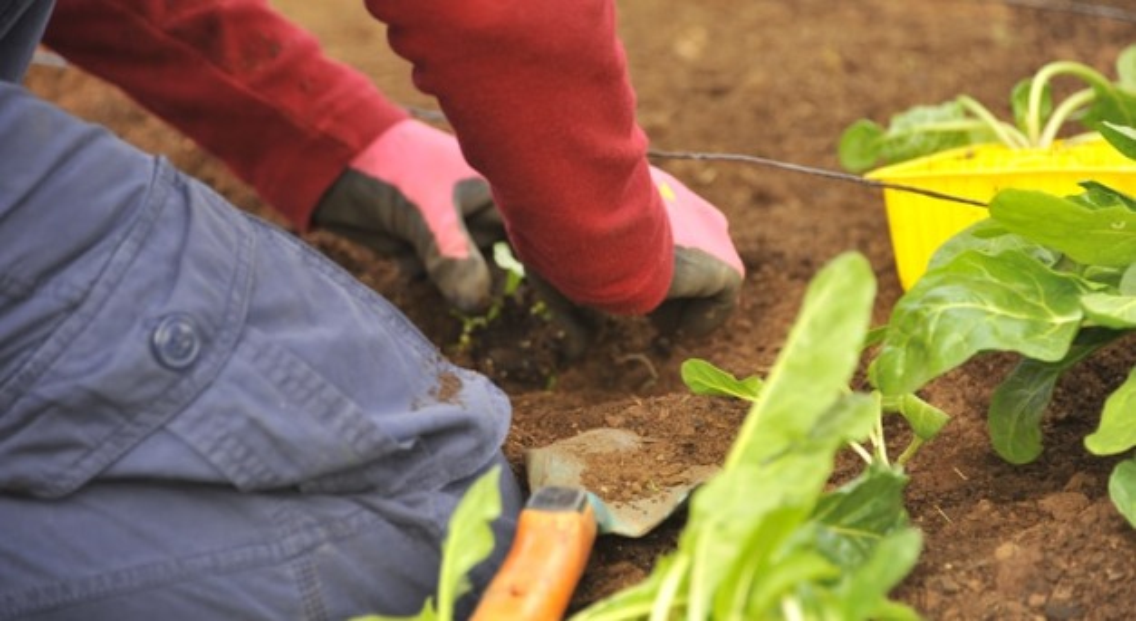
Query: I'm curious how wide the gardening glove near (x=687, y=283) is. Give it in feet.
Result: 0.4
